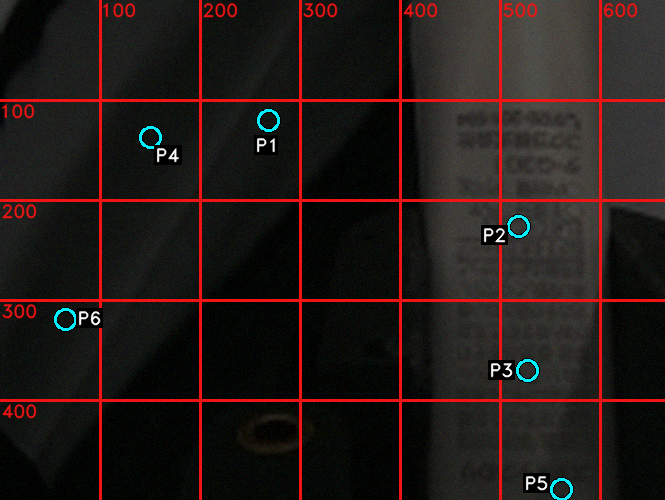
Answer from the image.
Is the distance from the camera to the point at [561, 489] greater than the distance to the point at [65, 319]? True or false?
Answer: false
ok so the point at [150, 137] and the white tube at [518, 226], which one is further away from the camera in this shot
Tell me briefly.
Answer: The point at [150, 137].
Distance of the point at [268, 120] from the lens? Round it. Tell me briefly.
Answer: I'd estimate 25 cm.
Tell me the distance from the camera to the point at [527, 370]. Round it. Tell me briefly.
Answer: Its depth is about 9 cm.
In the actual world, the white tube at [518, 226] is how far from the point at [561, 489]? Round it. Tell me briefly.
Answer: About 3 cm, straight-line.
